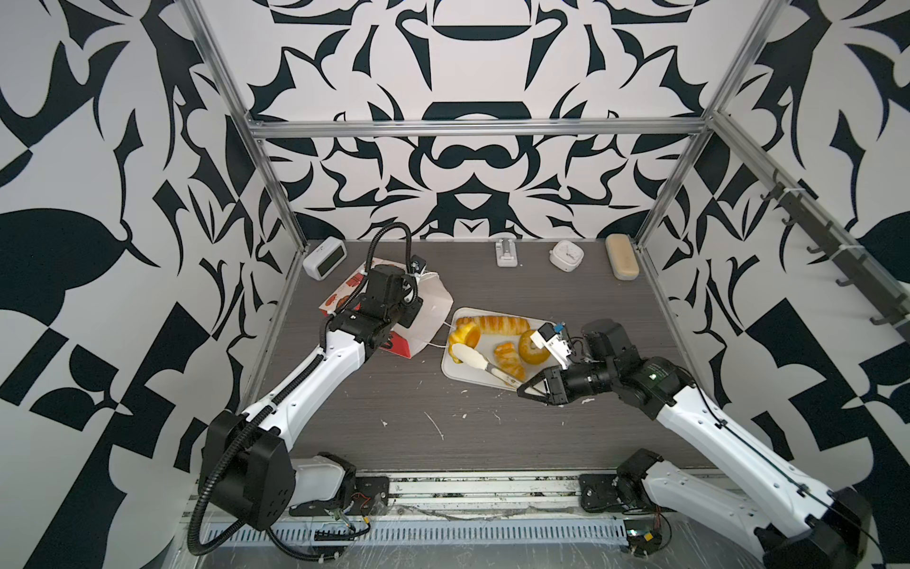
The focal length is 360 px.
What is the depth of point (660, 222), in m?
1.18
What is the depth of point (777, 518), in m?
0.42
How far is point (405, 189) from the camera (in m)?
1.13
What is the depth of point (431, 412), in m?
0.87
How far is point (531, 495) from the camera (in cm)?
76.2
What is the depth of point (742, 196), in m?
0.84
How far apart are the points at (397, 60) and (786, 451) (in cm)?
117.7
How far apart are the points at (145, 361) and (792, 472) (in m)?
0.98
